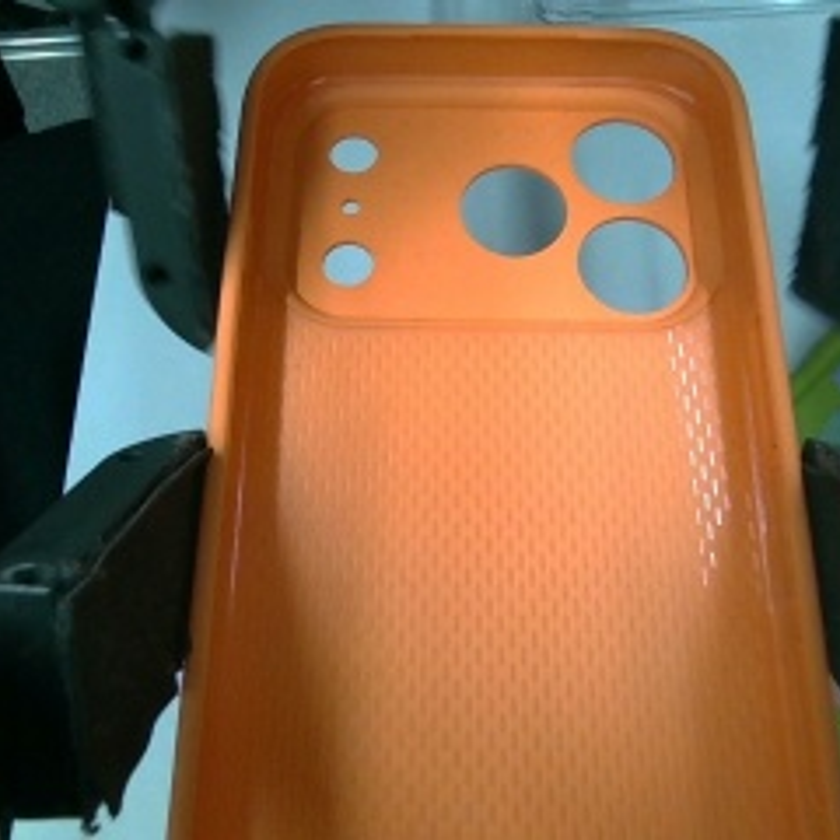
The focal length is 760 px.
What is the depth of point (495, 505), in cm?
8.9
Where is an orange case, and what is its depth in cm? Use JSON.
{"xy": [509, 656], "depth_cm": 8.3}
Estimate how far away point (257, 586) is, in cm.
8.6
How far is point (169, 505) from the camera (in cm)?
7.4
